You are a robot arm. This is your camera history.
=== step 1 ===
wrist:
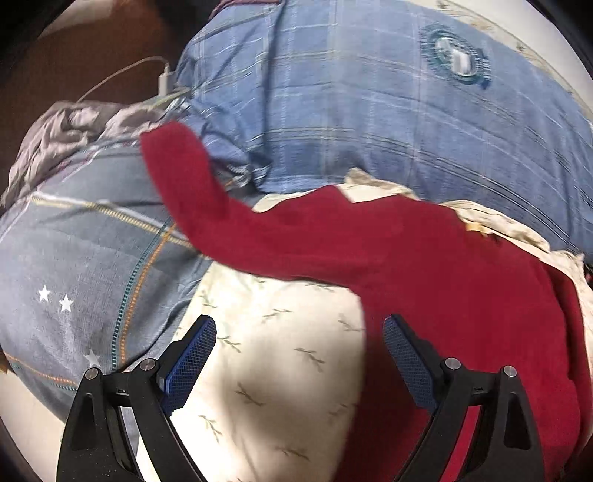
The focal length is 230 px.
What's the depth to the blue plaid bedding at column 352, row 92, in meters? approximately 0.375 m
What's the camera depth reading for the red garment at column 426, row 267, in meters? approximately 0.267 m
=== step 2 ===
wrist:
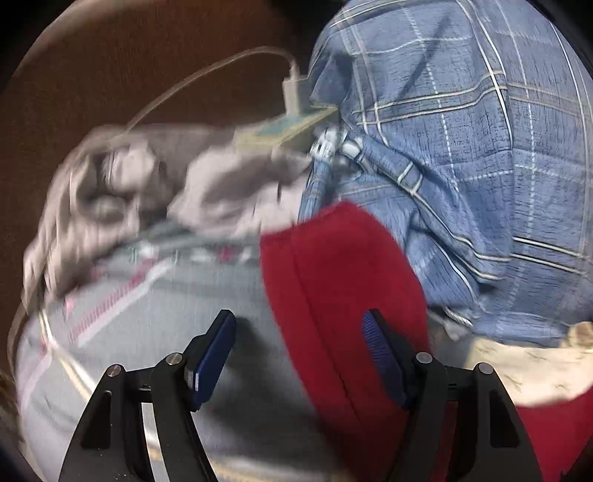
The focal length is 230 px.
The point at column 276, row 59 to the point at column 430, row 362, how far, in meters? approximately 0.426 m
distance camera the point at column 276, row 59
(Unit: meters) approximately 0.285 m
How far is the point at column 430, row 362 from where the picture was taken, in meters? approximately 0.070 m
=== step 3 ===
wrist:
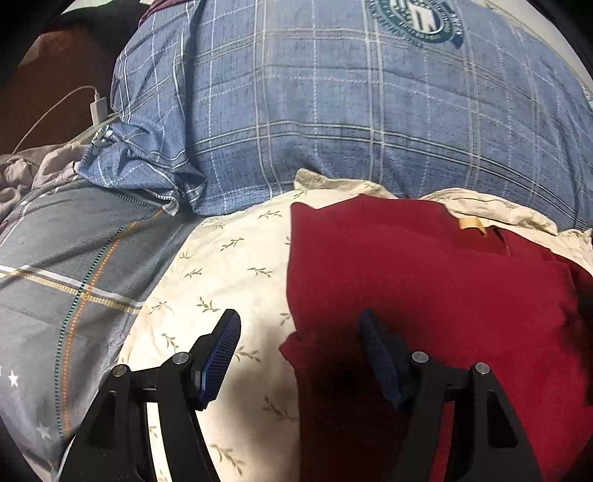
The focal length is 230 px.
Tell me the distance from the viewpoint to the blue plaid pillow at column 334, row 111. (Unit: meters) approximately 0.326 m
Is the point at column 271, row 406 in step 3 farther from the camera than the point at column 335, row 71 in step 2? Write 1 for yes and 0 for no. 0
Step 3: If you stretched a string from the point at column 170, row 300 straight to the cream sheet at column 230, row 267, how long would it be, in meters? approximately 0.087 m
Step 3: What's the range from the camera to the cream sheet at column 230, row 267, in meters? approximately 0.262 m
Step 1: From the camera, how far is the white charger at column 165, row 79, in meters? approximately 0.480 m
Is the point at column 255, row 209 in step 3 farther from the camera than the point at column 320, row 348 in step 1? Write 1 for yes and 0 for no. 1
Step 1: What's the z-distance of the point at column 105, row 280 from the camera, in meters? approximately 0.241 m
